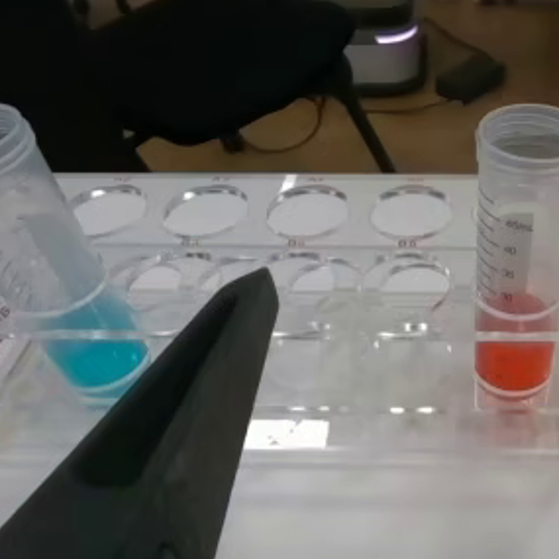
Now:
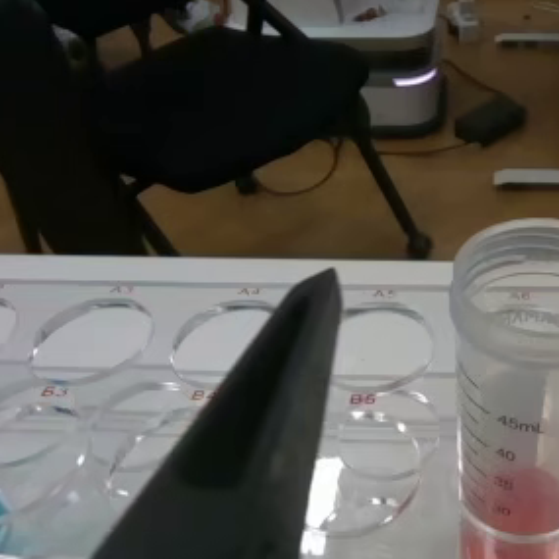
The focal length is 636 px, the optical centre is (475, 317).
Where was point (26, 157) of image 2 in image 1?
[32, 111]
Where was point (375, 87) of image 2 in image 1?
[358, 44]
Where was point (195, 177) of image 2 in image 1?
[193, 130]
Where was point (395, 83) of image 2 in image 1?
[377, 40]
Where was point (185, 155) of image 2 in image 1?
[182, 110]
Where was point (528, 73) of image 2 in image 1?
[507, 31]
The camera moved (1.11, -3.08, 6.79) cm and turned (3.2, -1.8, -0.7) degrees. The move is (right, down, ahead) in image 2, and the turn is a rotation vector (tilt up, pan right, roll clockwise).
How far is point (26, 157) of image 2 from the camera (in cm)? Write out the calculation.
Same point in image 1: (32, 111)
Lens distortion: too large to triangulate
Estimated depth ~ 78.3 cm
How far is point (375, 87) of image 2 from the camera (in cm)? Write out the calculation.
Same point in image 1: (358, 44)
Lens distortion: small
Without the rotation = (358, 44) rotated by (-3.2, 1.8, 0.7) degrees = (384, 85)
Shift in x = 384 - 375 = 9 px, too small to triangulate
Estimated depth ~ 169.9 cm
